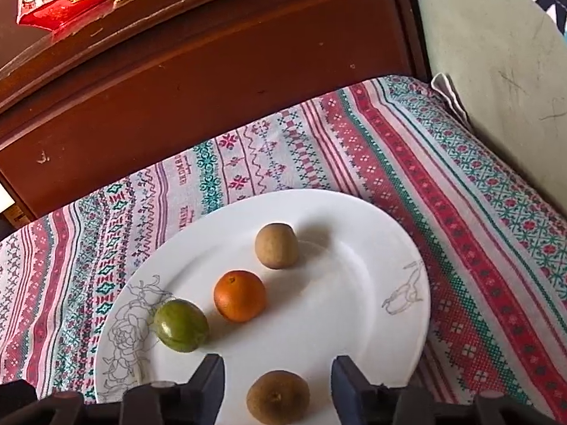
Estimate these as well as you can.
Q: If the image were cropped to keep only x < width / 2, would the green fruit @ (179, 324) be cut out?
A: no
Q: Should the camera pan left to bring the green fruit @ (179, 324) to the centre of the shot?
A: yes
